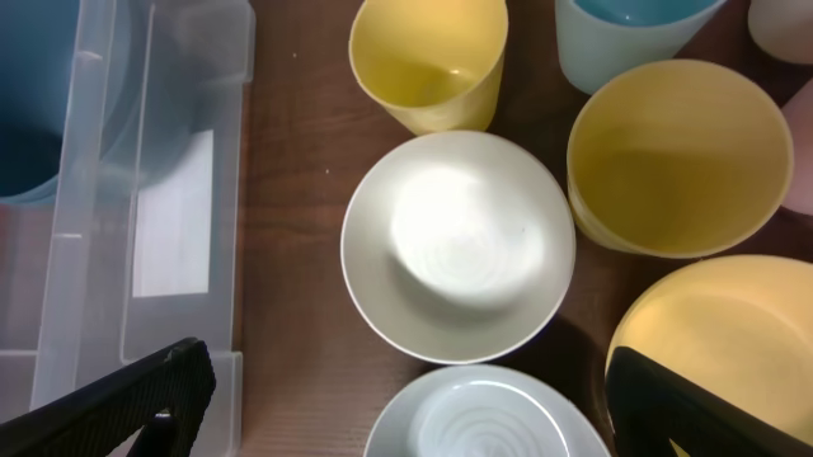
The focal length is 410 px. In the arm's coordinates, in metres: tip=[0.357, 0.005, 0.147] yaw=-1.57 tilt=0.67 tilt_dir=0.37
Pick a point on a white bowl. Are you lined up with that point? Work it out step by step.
White bowl: at (459, 236)
Where the gripper would land if it went straight down: (470, 338)
Error right in the picture ≈ -0.008 m
Error up in the picture ≈ 0.059 m
Picture right, in the arm's axes = (cos(yaw), sin(yaw)) = (cos(-1.57), sin(-1.57)) = (0.001, -1.000)
Picture up, in the arm's axes = (-sin(yaw), cos(yaw)) = (1.000, 0.001)
Move = error right · picture right + error up · picture up = -0.008 · (0.001, -1.000) + 0.059 · (1.000, 0.001) = (0.059, 0.008) m
Goal = tip + move = (0.357, 0.005) + (0.059, 0.008) = (0.416, 0.013) m
Distance to move = √(0.059² + 0.008²) = 0.060 m
Lined up (within 0.02 m)? 0.060 ≥ 0.02, so no
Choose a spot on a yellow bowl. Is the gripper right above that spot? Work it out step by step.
Yellow bowl: at (718, 323)
Where the gripper would land if it went straight down: (470, 338)
Error right in the picture ≈ 0.123 m
Error up in the picture ≈ 0.009 m
Picture right, in the arm's axes = (cos(yaw), sin(yaw)) = (cos(-1.57), sin(-1.57)) = (0.001, -1.000)
Picture up, in the arm's axes = (-sin(yaw), cos(yaw)) = (1.000, 0.001)
Move = error right · picture right + error up · picture up = 0.123 · (0.001, -1.000) + 0.009 · (1.000, 0.001) = (0.009, -0.123) m
Goal = tip + move = (0.357, 0.005) + (0.009, -0.123) = (0.366, -0.118) m
Distance to move = √(0.009² + (-0.123)²) = 0.123 m
Lined up (within 0.02 m)? 0.123 ≥ 0.02, so no
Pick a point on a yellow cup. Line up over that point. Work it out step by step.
Yellow cup: at (427, 43)
Where the gripper would land if it went straight down: (470, 338)
Error right in the picture ≈ -0.019 m
Error up in the picture ≈ 0.168 m
Picture right, in the arm's axes = (cos(yaw), sin(yaw)) = (cos(-1.57), sin(-1.57)) = (0.001, -1.000)
Picture up, in the arm's axes = (-sin(yaw), cos(yaw)) = (1.000, 0.001)
Move = error right · picture right + error up · picture up = -0.019 · (0.001, -1.000) + 0.168 · (1.000, 0.001) = (0.168, 0.019) m
Goal = tip + move = (0.357, 0.005) + (0.168, 0.019) = (0.525, 0.024) m
Distance to move = √(0.168² + 0.019²) = 0.169 m
Already lined up (within 0.02 m)? 0.169 ≥ 0.02, so no
